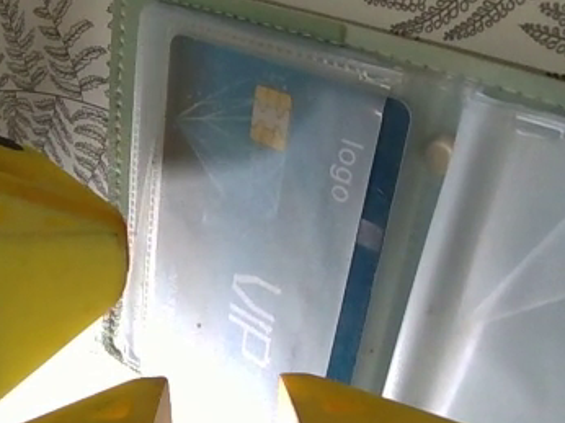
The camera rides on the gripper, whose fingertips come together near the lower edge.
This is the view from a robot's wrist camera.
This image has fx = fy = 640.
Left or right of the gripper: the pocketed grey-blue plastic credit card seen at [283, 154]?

right

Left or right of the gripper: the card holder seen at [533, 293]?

right

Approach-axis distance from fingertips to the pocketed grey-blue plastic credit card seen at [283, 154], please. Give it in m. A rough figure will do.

0.05

